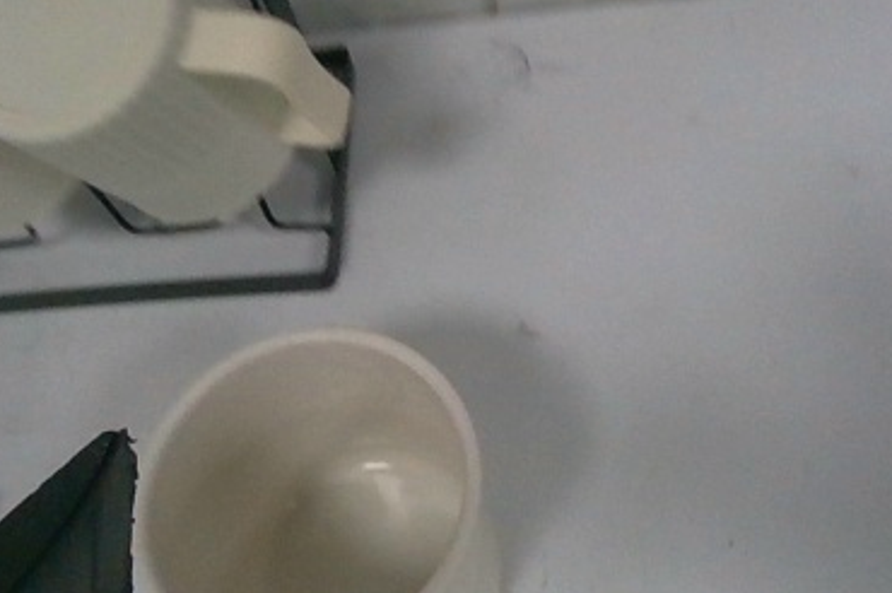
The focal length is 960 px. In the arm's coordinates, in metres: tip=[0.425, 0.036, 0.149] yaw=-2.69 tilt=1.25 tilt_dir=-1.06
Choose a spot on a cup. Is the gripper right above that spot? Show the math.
Cup: at (314, 517)
Where the gripper would land: below the picture
Gap right in the picture ≈ -0.081 m
Gap up in the picture ≈ 0.093 m
Picture right, in the arm's axes = (cos(yaw), sin(yaw)) = (cos(-2.69), sin(-2.69)) = (-0.900, -0.436)
Picture up, in the arm's axes = (-sin(yaw), cos(yaw)) = (0.436, -0.900)
Move = gap right × picture right + gap up × picture up = -0.081 × (-0.900, -0.436) + 0.093 × (0.436, -0.900) = (0.113, -0.048) m
Target = tip + move = (0.425, 0.036) + (0.113, -0.048) = (0.538, -0.012) m
Distance to move = √(0.113² + (-0.048)²) = 0.123 m
Lined up (within 0.02 m)? 0.123 ≥ 0.02, so no
